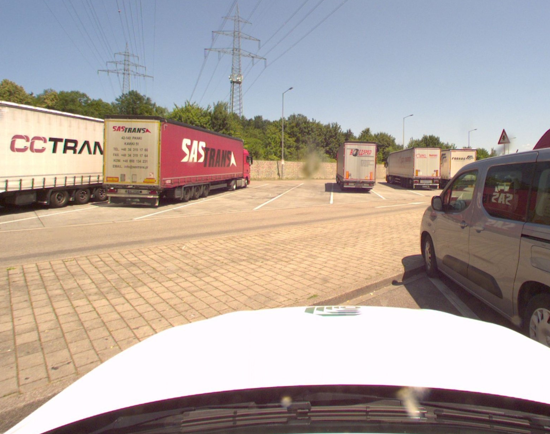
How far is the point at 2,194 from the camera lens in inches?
565

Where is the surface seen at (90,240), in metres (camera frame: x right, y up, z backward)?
(-4.24, -0.48, -9.03)

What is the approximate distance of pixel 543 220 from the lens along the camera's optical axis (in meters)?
2.27

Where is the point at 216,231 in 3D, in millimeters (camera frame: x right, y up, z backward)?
(-1490, -343, -9712)

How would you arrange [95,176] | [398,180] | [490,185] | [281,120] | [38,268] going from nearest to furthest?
[490,185] < [38,268] < [95,176] < [398,180] < [281,120]

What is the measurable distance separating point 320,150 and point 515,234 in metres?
55.4

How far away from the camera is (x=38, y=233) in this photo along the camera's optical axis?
1051 cm

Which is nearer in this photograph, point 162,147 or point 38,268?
point 38,268

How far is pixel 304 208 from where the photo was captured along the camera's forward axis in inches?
643

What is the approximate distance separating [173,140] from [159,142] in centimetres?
137

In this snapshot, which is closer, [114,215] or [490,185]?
[490,185]

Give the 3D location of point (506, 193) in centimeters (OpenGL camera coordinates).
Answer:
(219, 20, -295)

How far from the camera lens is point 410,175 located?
31.1 m

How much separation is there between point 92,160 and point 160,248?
514 inches

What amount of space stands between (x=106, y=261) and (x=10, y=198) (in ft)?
35.5

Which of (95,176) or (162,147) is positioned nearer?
(162,147)

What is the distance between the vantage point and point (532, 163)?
2.49m

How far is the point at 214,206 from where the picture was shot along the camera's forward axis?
57.4 ft

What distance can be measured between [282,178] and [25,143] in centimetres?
3591

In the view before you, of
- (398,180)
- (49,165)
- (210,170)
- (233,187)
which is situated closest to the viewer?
(49,165)

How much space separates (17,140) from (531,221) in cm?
1636

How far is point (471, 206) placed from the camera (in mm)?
3492

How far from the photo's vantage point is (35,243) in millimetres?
8904
